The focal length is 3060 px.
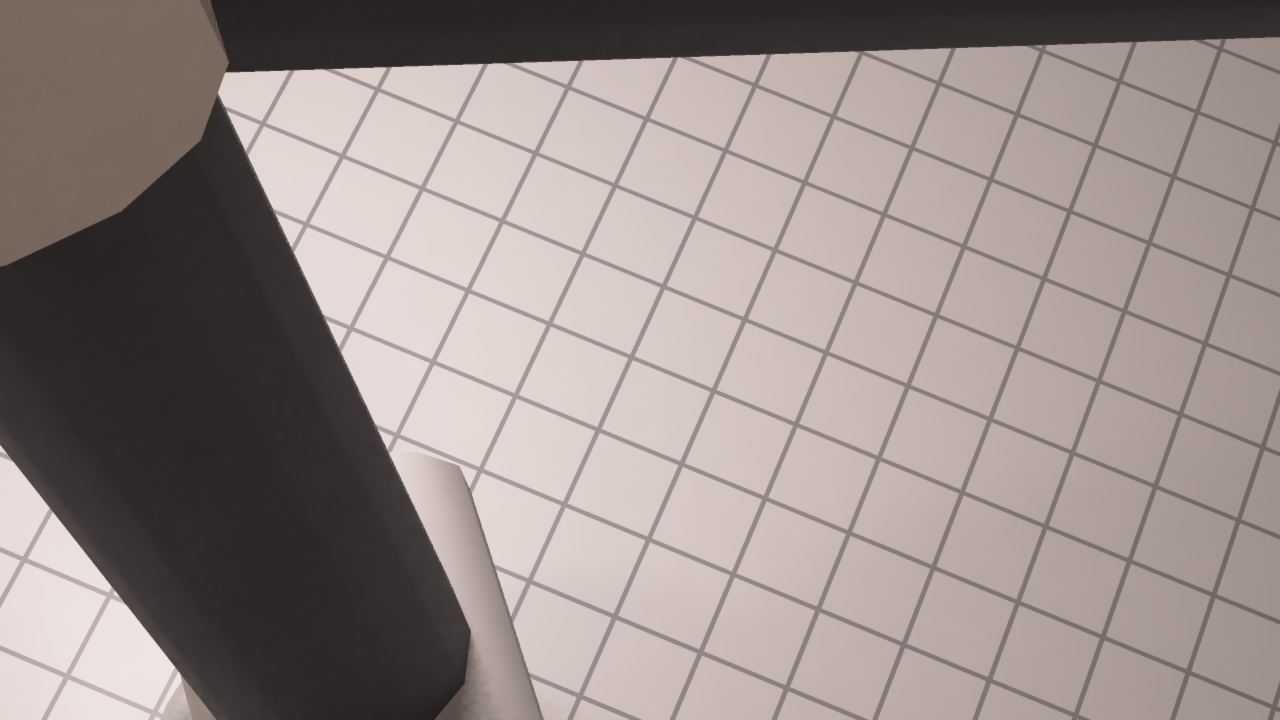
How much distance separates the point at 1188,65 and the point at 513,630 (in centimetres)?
44.8

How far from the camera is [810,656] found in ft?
3.70

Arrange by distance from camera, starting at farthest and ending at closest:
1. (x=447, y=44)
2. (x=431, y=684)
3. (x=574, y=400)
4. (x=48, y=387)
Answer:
(x=574, y=400), (x=431, y=684), (x=48, y=387), (x=447, y=44)

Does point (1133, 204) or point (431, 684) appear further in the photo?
point (1133, 204)

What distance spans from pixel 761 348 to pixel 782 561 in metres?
0.09

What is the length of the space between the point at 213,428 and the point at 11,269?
102mm

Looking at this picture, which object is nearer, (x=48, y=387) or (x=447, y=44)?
(x=447, y=44)

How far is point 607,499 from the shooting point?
1.15 metres

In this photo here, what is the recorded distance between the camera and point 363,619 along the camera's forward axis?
81.9 cm

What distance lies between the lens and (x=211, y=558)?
0.74 metres

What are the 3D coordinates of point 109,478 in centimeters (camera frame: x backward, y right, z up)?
(-68.6, -11.9, -2.7)

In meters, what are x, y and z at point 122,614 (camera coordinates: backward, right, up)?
(-1.103, -0.186, -0.092)

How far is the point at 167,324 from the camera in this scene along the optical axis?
633mm

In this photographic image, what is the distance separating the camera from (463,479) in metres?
0.98

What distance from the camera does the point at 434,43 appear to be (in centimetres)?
57.9

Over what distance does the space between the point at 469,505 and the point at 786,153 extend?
0.30 metres

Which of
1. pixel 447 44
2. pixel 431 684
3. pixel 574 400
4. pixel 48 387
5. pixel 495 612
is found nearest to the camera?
pixel 447 44

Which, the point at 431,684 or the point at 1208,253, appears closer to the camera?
the point at 431,684

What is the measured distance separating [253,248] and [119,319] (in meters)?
0.04

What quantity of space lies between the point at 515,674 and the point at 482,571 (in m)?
0.04

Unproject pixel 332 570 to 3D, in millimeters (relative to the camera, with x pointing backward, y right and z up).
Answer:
(-782, -78, -54)

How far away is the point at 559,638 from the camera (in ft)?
3.67

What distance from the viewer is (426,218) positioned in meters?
1.19
